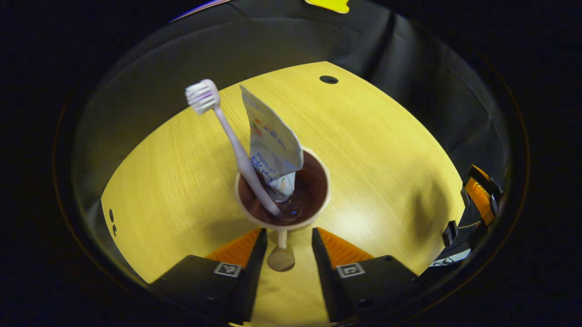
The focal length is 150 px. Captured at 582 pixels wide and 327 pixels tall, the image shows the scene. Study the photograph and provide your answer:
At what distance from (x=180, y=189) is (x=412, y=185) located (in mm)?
432

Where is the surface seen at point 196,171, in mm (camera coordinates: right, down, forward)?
(-163, 11, 214)

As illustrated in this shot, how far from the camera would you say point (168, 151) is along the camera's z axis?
0.753 ft

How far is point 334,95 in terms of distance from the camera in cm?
30.6

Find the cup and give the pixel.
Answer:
(312,189)

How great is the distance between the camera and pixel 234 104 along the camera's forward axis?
0.927 feet

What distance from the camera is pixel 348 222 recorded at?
187 mm

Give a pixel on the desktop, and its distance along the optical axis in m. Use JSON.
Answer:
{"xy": [386, 136], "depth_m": 0.257}

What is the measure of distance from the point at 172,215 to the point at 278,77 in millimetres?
441

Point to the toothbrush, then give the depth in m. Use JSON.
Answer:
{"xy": [243, 163], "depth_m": 0.105}

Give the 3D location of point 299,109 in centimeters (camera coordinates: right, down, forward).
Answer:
(2.0, -13.3, 27.8)

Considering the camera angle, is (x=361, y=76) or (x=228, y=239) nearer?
(x=228, y=239)

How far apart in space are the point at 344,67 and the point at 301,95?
0.366 meters

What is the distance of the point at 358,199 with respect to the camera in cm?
20.2

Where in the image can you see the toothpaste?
[273, 141]

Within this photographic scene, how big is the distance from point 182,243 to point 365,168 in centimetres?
34.7

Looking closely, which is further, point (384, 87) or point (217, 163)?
point (384, 87)

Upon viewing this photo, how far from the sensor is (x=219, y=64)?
8.47 inches

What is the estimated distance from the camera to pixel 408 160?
0.232 meters

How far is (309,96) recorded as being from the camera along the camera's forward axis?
299mm

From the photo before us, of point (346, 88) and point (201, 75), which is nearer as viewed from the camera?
point (201, 75)
